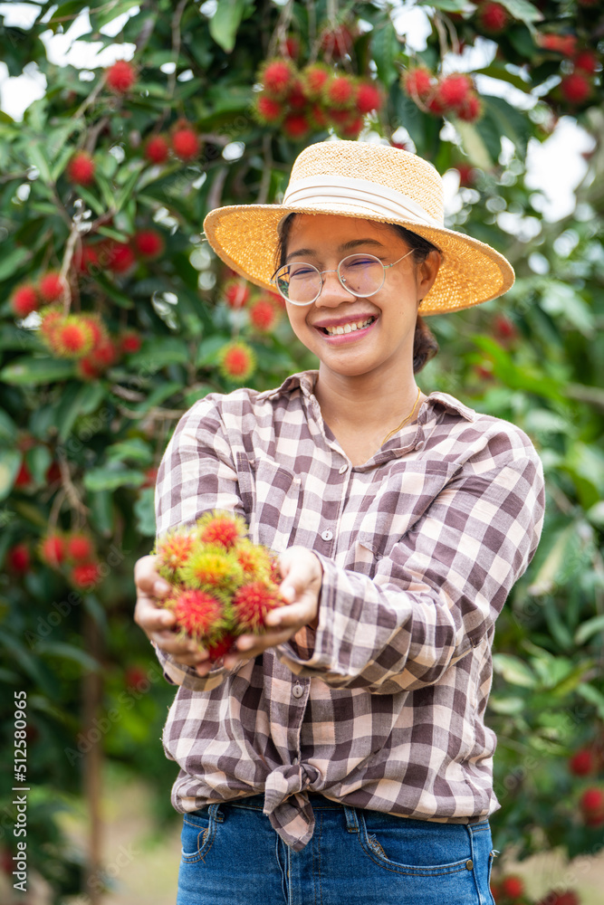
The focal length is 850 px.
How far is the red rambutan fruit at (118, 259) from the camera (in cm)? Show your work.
Opposite edges: (120, 242), (120, 273)
True size ≈ 6.5 cm
Size in the image = 273 - 242 = 31 px
Distance = focal length · true size / size in the image = 850 · 6.5 / 31 = 178.2 cm
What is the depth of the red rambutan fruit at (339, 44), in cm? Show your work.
Opposite edges: (337, 25), (337, 60)
True size ≈ 7.3 cm
Size in the image = 60 - 25 = 35 px
Distance = focal length · true size / size in the image = 850 · 7.3 / 35 = 177.3 cm
